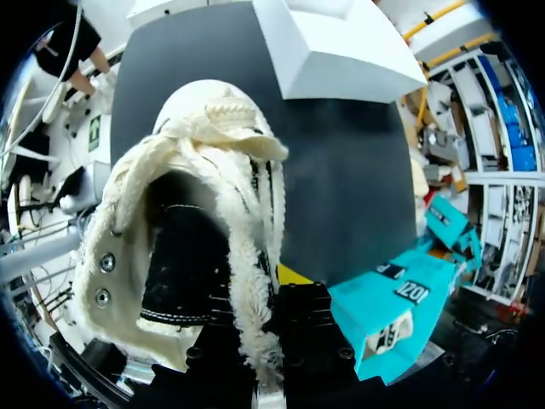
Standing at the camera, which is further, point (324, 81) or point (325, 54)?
point (324, 81)

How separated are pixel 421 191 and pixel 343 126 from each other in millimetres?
1207

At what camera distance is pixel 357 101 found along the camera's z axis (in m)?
0.326

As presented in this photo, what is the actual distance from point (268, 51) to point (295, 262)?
433mm

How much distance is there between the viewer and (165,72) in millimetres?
251

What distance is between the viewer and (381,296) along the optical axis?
0.817 ft

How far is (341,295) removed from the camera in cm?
29.5

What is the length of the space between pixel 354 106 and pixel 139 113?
0.448 meters

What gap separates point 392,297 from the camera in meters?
0.233

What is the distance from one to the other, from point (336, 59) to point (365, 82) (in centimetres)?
10.8

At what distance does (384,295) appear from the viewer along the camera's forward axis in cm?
25.0

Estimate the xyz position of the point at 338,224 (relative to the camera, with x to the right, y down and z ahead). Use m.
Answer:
(0.127, 0.043, 0.329)

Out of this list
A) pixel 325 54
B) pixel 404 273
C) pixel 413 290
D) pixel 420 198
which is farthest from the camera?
pixel 420 198

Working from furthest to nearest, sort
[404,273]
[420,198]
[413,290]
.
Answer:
[420,198] > [404,273] > [413,290]

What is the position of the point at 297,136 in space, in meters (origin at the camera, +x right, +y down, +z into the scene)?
(0.045, -0.117, 0.307)

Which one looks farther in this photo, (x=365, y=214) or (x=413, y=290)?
(x=365, y=214)

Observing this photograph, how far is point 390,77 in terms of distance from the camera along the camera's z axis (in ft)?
0.689

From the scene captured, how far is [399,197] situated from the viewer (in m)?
0.359

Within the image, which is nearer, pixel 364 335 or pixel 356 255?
pixel 364 335

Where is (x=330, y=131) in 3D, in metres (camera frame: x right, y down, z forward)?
(0.113, -0.136, 0.318)

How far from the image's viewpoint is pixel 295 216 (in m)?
0.313

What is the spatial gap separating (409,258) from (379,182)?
0.682 ft

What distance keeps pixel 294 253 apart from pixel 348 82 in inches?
12.75
